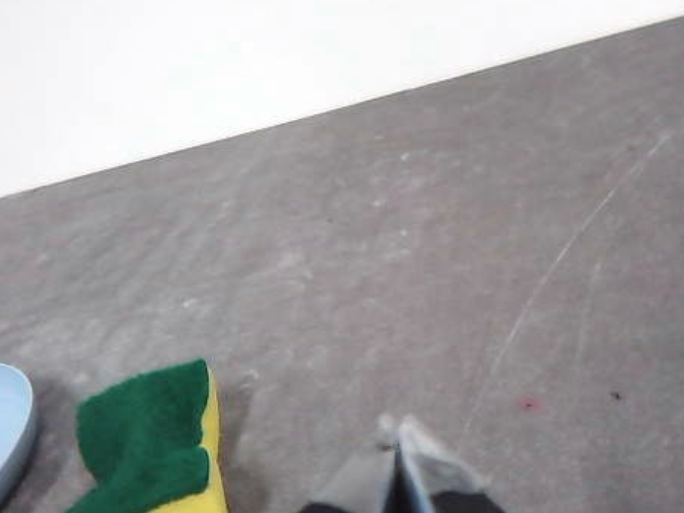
How far are you from the sponge seen at (143, 468)? Measure from the fingertips. 7.7 in.
